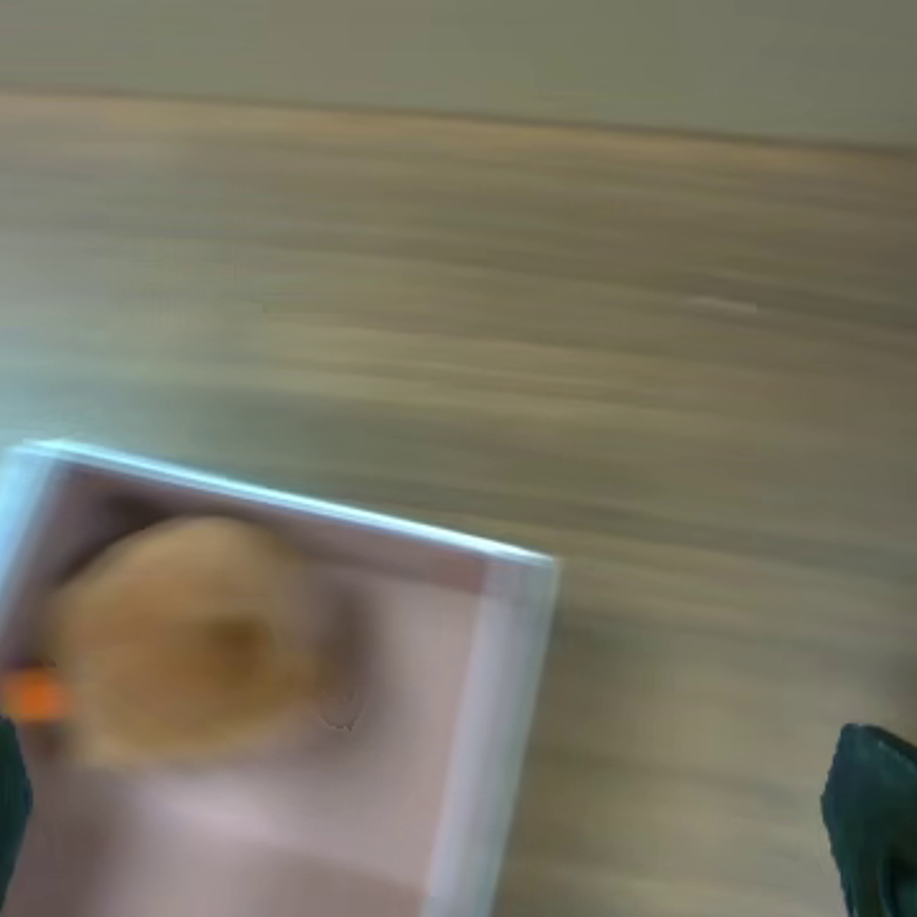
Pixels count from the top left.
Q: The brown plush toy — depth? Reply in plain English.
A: That's 292 mm.
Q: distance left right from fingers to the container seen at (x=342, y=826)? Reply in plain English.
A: 34 mm left or so.
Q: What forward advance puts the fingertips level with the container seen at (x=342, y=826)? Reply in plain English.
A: Around 172 mm forward.
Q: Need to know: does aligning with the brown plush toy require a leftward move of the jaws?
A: Yes.
